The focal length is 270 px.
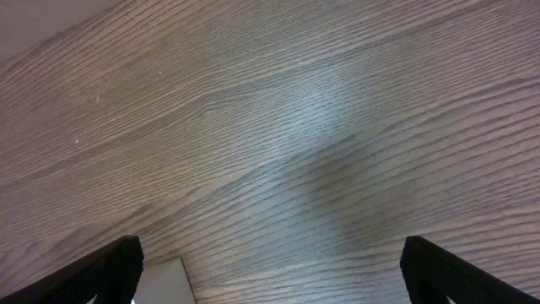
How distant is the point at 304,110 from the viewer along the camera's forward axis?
1.002ft

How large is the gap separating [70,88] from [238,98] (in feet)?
0.768

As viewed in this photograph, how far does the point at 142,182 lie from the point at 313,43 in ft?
0.874

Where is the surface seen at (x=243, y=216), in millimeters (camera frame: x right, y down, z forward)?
(-28, 77, 322)

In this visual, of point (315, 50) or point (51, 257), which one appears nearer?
point (315, 50)

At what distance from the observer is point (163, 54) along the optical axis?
1.101ft

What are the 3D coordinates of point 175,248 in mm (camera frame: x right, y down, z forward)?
(-114, 121, 339)

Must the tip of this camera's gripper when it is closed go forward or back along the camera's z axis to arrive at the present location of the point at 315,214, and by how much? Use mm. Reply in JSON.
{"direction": "forward", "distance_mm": 211}

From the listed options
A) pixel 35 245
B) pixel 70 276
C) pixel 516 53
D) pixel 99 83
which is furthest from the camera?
pixel 35 245

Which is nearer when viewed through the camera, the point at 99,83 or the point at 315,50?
the point at 315,50

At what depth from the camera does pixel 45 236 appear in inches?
14.78

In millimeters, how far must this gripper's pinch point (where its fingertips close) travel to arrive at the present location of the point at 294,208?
220

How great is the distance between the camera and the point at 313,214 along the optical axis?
1.005 feet

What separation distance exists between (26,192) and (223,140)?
29.8 cm

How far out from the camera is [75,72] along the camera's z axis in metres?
0.360

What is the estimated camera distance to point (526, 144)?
26.6 cm

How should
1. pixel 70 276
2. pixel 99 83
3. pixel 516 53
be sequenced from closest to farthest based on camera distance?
1. pixel 70 276
2. pixel 516 53
3. pixel 99 83

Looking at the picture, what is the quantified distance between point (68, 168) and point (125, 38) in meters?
0.189

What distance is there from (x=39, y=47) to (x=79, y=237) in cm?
26.2

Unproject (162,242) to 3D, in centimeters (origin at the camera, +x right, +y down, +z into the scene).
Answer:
(-13.2, 11.5, 34.2)

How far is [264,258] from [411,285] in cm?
24.9

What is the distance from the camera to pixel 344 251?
30.1 cm

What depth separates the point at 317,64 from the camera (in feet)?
0.989

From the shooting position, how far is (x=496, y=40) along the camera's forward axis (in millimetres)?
268

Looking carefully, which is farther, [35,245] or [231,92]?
[35,245]

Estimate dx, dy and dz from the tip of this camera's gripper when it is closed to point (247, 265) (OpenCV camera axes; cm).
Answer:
(-2.3, 10.0, 22.7)

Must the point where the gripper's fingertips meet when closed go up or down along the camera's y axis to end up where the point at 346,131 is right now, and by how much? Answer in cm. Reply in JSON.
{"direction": "up", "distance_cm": 5.6}
